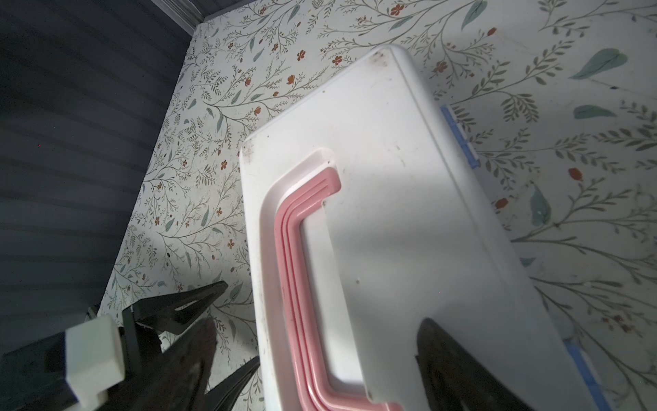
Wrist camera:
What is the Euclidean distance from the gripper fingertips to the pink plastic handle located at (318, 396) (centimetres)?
Around 4.7 centimetres to the pink plastic handle located at (318, 396).
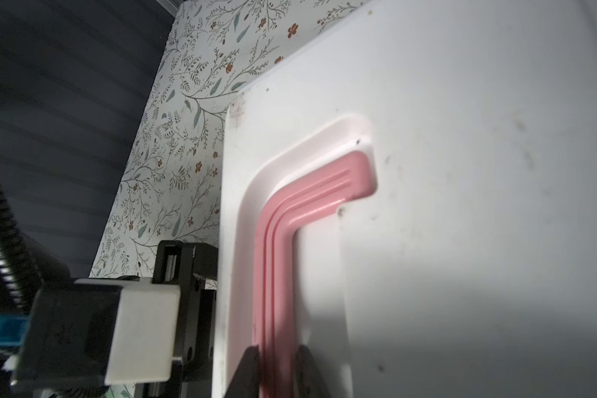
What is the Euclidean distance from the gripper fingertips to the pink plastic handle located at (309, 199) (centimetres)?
Around 5.9 centimetres to the pink plastic handle located at (309, 199).
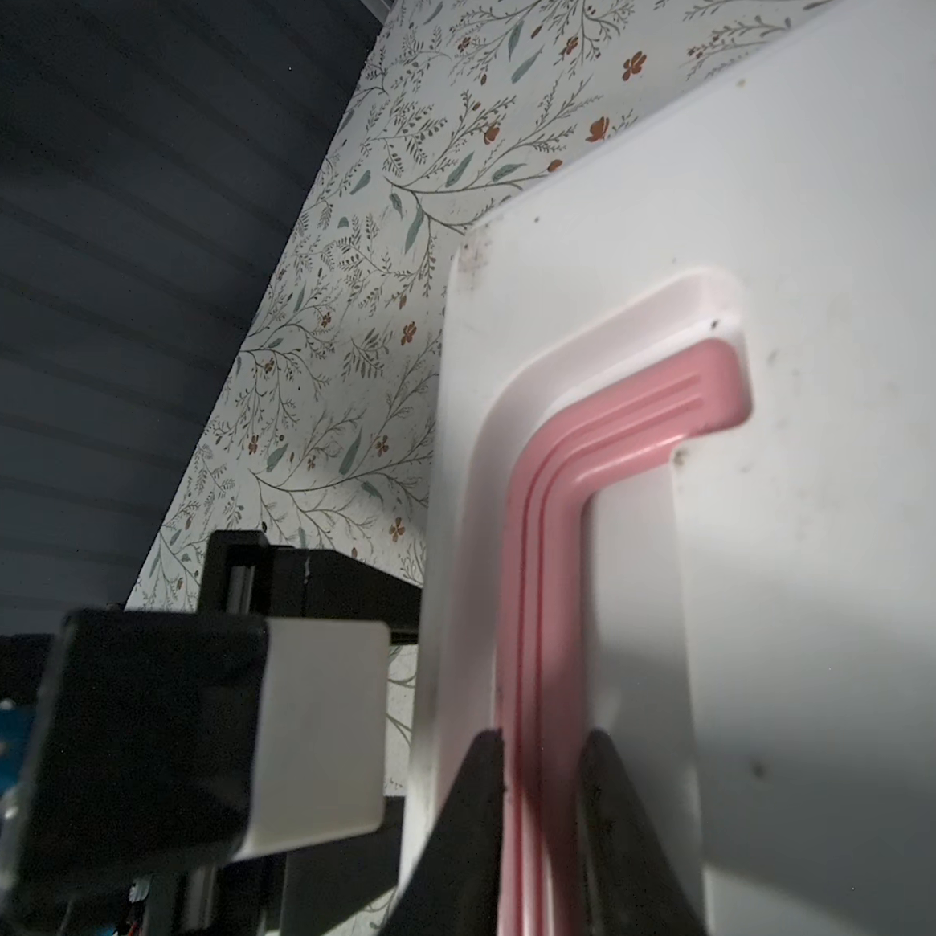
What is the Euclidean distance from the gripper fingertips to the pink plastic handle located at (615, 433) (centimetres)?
Around 5.8 centimetres to the pink plastic handle located at (615, 433).
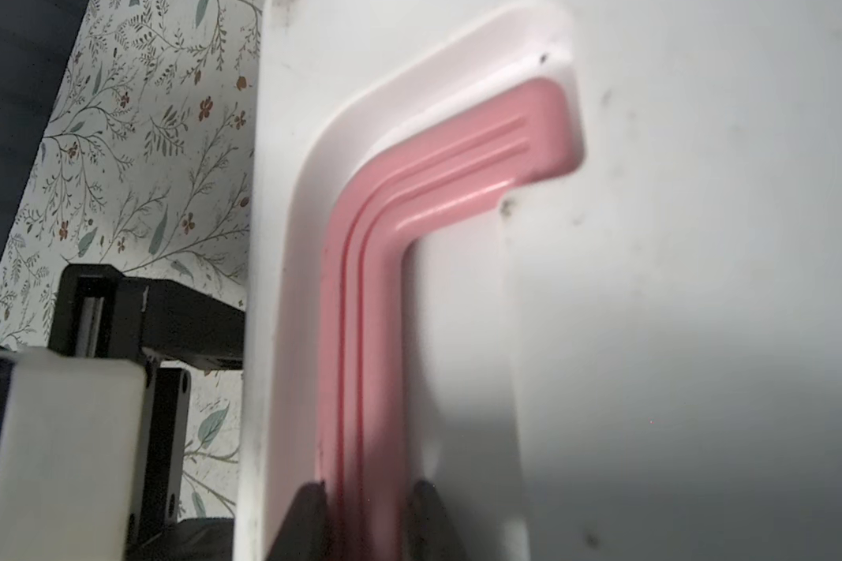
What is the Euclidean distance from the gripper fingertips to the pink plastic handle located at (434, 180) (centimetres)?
Around 5.7 centimetres to the pink plastic handle located at (434, 180).
